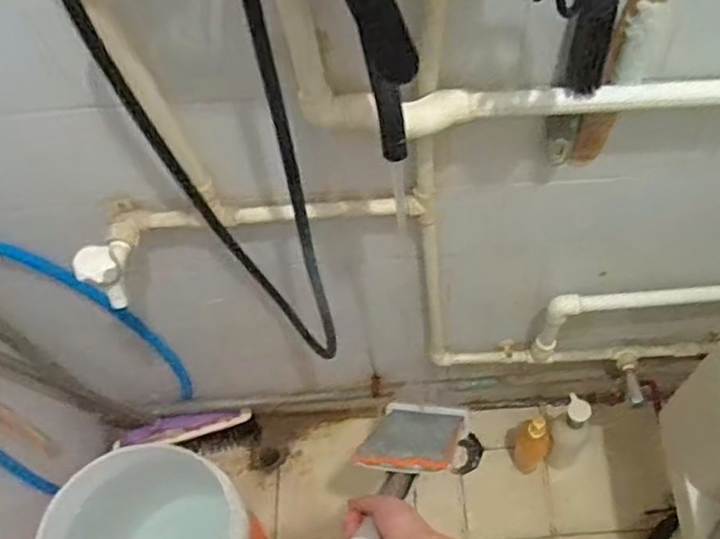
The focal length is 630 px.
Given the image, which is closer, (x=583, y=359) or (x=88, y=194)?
(x=88, y=194)

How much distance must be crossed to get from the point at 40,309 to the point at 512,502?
969 millimetres

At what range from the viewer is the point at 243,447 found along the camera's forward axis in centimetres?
144.2

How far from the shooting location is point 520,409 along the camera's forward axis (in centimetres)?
139.0

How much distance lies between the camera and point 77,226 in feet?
3.178

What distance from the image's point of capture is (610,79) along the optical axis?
65.3 cm

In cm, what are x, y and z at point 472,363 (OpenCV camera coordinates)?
(22.2, 18.5, 118.6)

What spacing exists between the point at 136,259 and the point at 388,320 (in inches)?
16.22

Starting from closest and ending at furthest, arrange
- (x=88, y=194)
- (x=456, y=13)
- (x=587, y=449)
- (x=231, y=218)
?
(x=456, y=13)
(x=231, y=218)
(x=88, y=194)
(x=587, y=449)

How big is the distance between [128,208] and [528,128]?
0.514 meters

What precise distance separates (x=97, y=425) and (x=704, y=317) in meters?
1.175

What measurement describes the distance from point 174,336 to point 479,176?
2.030 ft

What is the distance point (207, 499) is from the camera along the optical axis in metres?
1.278

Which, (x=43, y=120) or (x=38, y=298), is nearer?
(x=43, y=120)

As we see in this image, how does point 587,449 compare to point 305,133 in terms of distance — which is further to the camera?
point 587,449

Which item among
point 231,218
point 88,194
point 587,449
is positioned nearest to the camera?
point 231,218

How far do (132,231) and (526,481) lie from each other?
95.0cm

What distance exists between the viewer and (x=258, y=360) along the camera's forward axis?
1228 millimetres

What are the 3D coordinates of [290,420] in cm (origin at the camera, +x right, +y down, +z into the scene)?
(-15.6, 36.2, 148.8)

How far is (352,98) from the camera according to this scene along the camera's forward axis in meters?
0.674

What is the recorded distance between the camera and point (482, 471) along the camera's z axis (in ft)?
4.476

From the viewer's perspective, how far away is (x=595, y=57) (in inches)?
24.00

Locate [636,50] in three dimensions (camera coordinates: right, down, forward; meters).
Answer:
(0.277, -0.215, 0.627)
